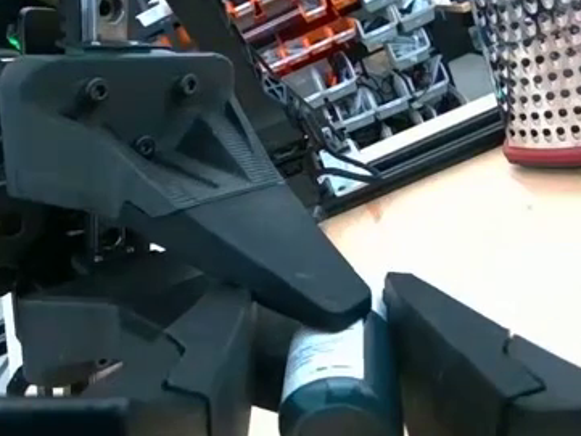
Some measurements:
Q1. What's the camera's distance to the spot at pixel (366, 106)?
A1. Approximately 2.182m.

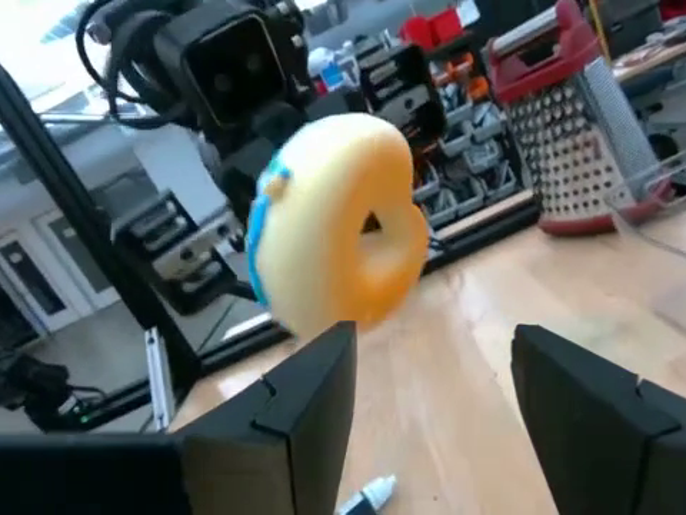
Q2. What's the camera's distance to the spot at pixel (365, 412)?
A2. Approximately 0.445m.

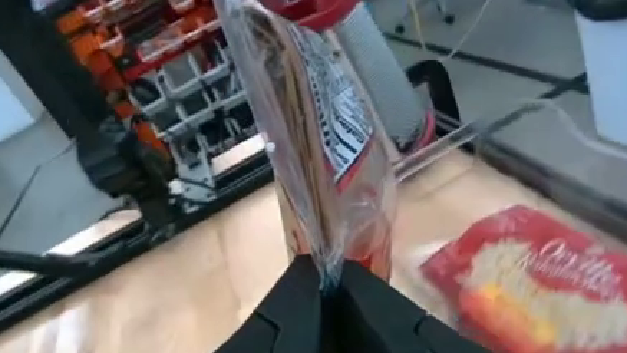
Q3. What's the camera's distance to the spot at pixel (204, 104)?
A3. Approximately 2.222m.

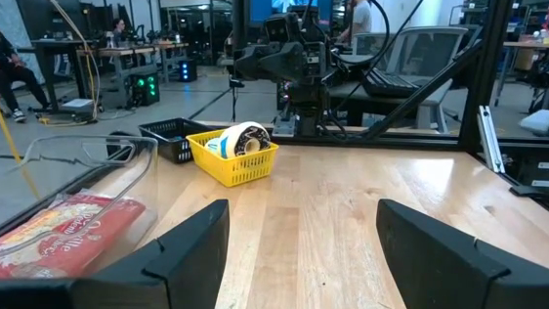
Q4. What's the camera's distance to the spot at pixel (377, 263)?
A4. Approximately 0.361m.

